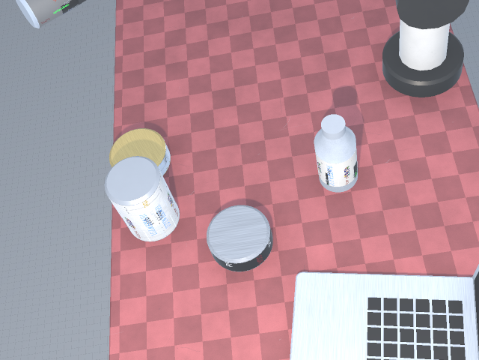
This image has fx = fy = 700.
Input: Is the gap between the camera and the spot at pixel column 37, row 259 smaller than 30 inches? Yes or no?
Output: No.
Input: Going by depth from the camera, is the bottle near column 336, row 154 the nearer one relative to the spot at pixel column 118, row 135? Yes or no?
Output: Yes.
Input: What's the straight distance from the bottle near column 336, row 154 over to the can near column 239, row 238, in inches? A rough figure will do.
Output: 6
